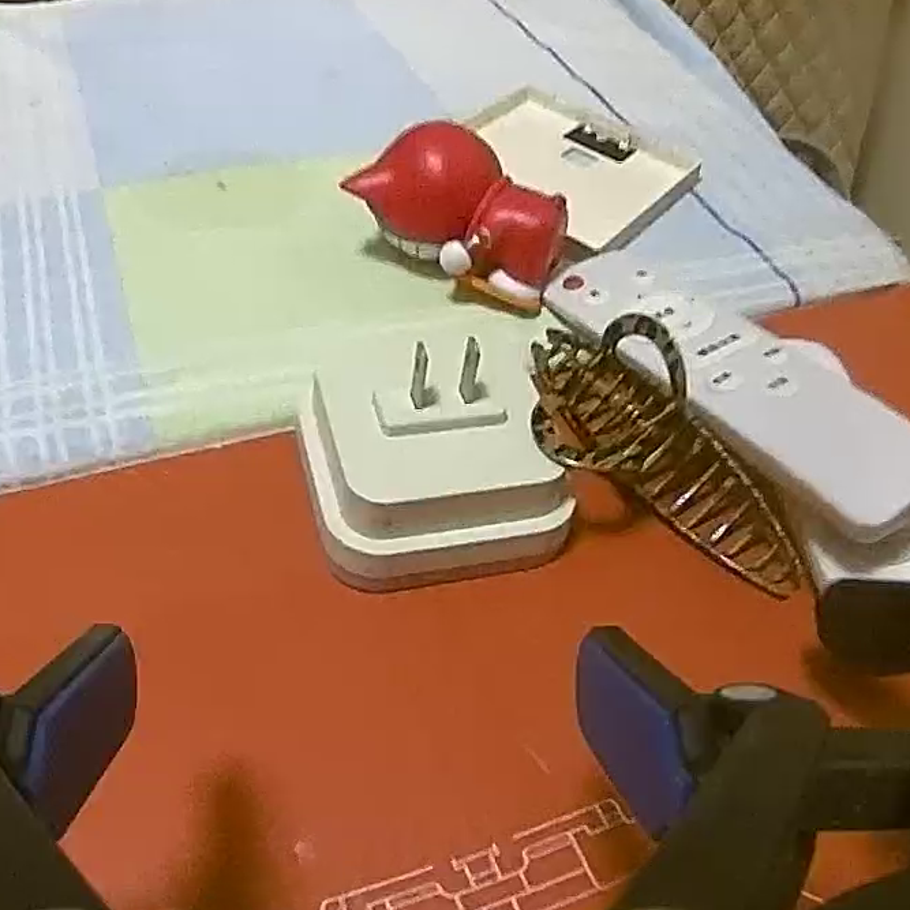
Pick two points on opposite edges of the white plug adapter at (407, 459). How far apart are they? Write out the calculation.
True size ≈ 5.6 cm
Opposite edges: (307, 476), (533, 439)
Apparent size = sqrt((533 - 307)^2 + (476 - 439)^2) = 229 px
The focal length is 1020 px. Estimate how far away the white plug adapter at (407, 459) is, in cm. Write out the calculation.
Distance = focal length * true size / apparent size = 1020 * 5.6 / 229 = 24.9 cm
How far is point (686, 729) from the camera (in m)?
0.101
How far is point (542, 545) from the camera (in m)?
0.248
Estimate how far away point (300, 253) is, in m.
0.342
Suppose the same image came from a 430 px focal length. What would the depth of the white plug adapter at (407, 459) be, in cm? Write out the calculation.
Distance = focal length * true size / apparent size = 430 * 5.6 / 229 = 10.5 cm
